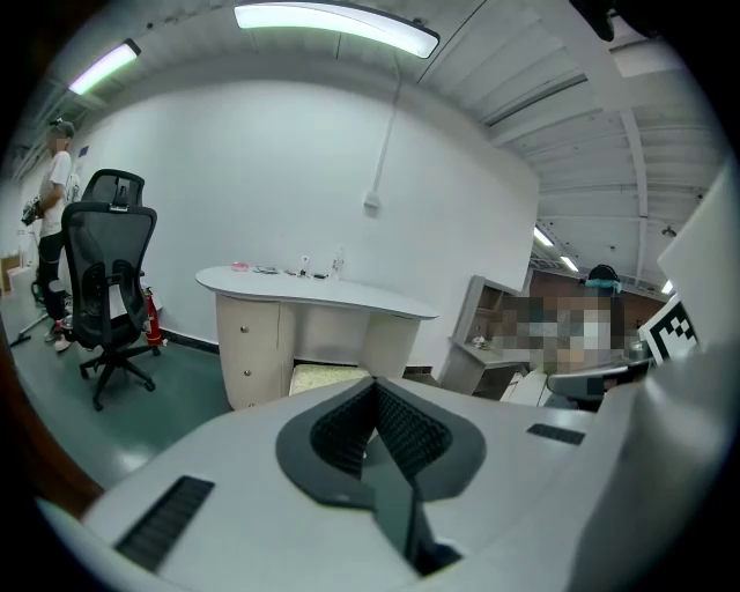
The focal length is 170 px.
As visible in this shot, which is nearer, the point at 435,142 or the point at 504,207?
the point at 435,142

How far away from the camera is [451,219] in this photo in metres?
1.27

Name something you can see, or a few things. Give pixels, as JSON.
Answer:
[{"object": "table", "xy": [312, 290]}]

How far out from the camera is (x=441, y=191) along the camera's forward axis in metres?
1.20

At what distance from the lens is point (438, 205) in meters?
1.22

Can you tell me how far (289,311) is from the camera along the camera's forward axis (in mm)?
707

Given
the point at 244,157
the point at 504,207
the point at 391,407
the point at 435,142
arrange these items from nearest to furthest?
the point at 391,407, the point at 244,157, the point at 435,142, the point at 504,207

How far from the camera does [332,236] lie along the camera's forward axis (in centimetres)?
107.6

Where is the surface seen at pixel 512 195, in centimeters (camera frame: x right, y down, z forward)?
(151.7, -104.9, 141.9)

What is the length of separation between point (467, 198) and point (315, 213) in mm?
1250

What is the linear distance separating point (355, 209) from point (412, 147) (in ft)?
2.26

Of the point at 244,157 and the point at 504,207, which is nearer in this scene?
the point at 244,157

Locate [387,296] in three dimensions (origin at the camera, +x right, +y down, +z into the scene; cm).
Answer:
(9.7, 1.7, 100.2)

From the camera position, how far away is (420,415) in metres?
0.07

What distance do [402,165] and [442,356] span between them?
1678 millimetres

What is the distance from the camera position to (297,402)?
7.7cm

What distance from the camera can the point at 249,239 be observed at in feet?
3.08

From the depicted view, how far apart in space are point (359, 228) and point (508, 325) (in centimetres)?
179.6
